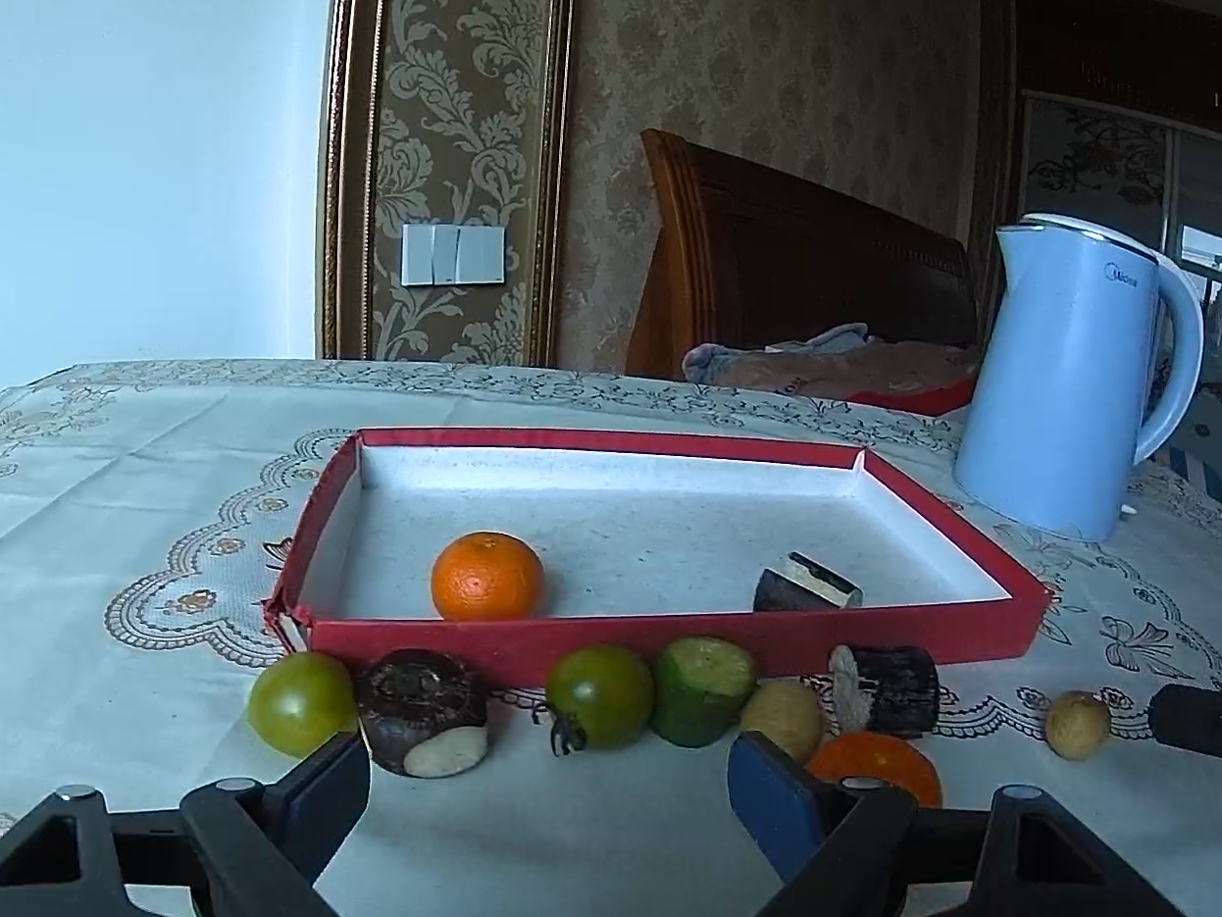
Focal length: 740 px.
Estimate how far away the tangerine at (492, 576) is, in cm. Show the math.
Physical size ≈ 4.3 cm
Opposite edges: (431, 576), (544, 576)
Apparent size = 544 - 431 = 113 px
Distance from the camera = focal length × physical size / apparent size = 740 × 4.3 / 113 = 28.2 cm
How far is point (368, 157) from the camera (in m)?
0.85
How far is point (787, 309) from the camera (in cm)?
147.1
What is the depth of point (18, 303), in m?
0.70
